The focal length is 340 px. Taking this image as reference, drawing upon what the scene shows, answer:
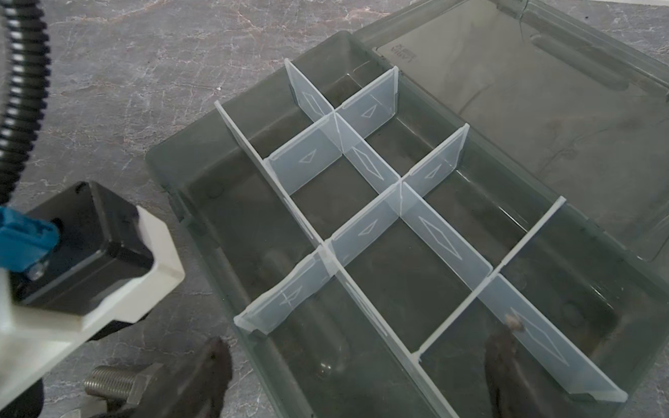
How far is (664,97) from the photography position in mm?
287

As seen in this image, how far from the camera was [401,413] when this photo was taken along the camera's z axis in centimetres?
22.0

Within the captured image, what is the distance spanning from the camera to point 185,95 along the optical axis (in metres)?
0.361

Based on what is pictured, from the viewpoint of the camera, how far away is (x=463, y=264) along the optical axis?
223mm

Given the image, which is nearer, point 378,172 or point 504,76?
point 378,172

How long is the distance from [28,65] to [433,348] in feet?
0.772

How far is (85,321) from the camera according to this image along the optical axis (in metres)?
0.123

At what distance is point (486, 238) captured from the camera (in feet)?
0.843

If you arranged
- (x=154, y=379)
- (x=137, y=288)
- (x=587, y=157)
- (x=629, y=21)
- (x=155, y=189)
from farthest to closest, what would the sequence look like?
(x=629, y=21), (x=155, y=189), (x=587, y=157), (x=154, y=379), (x=137, y=288)

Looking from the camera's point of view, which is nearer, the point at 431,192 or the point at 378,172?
the point at 378,172

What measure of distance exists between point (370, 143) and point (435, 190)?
0.230ft

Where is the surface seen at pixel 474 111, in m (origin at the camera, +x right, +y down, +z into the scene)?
(0.131, -0.085, 0.307)

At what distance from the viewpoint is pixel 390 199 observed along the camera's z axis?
22.8cm

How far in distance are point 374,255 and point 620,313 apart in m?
0.163

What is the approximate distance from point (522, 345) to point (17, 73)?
27.1 centimetres

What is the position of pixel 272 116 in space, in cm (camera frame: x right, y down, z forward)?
(-5.8, -8.3, 32.1)

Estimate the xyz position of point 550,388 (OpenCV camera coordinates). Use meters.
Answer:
(0.048, 0.037, 0.080)

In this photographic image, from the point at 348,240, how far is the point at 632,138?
0.258 m

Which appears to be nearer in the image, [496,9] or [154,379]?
[154,379]

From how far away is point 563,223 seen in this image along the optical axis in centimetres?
21.9

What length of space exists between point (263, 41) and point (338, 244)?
0.901 feet

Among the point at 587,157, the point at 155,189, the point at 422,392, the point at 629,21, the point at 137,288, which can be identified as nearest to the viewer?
the point at 137,288

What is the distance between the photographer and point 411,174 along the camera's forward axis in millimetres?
225
